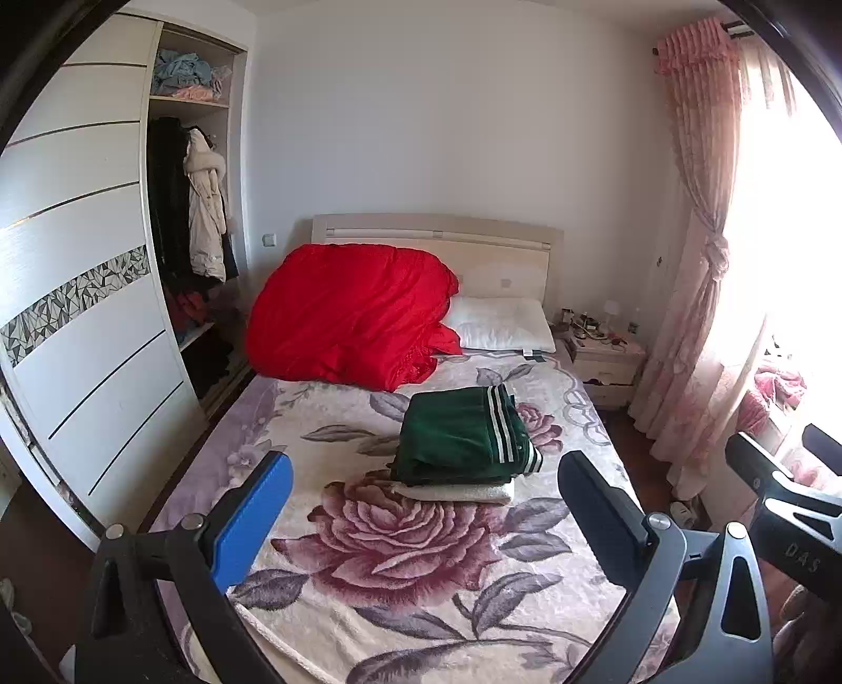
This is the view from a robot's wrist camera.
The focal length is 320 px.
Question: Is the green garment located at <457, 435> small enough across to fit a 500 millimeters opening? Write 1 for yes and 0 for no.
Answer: 1

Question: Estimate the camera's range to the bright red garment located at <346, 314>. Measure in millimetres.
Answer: ~1135 millimeters

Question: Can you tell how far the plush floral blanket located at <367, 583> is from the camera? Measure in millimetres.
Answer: ~497 millimeters

